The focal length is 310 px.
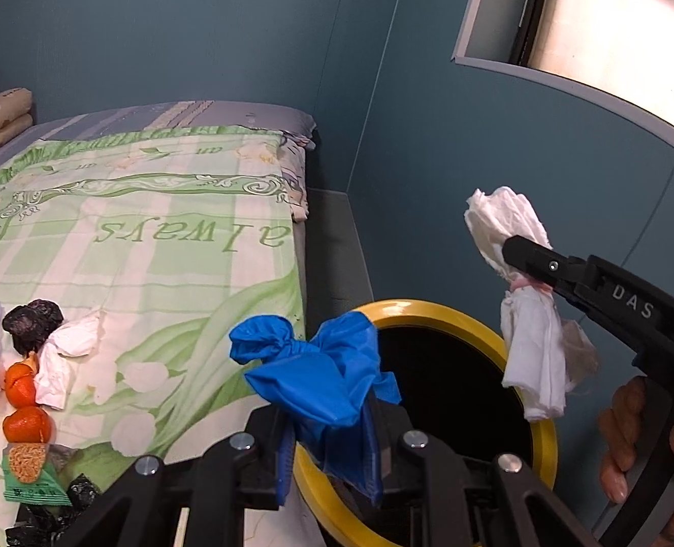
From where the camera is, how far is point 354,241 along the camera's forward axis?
1.434 m

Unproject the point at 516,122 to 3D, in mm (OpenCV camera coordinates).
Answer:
(336, -292, 467)

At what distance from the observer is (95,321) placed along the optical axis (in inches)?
11.42

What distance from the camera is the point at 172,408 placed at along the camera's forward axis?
24.9 centimetres

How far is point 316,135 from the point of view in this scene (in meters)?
1.575

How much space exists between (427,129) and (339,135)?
2.802 ft

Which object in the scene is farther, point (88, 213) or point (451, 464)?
point (88, 213)

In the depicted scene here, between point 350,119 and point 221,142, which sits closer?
point 221,142

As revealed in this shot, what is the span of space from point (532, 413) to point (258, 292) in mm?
347

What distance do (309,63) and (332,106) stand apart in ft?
0.900

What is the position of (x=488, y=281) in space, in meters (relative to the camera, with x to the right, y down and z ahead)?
(0.287, 0.010, 0.545)

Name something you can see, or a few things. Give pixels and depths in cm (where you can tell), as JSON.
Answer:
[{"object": "yellow-rimmed bin", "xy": [451, 315], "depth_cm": 33.6}, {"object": "green wrapper", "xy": [29, 470]}, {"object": "window", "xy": [620, 36]}, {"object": "crumpled blue plastic bag", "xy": [321, 371], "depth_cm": 9.5}, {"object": "green patterned quilt", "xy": [148, 244], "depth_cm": 41.8}]

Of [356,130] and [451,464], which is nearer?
[451,464]

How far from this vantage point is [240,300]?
377 millimetres

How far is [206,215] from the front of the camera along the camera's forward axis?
497 millimetres

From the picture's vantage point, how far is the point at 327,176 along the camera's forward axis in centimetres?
174.1

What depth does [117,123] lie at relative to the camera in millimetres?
993

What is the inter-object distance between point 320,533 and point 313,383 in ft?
0.772
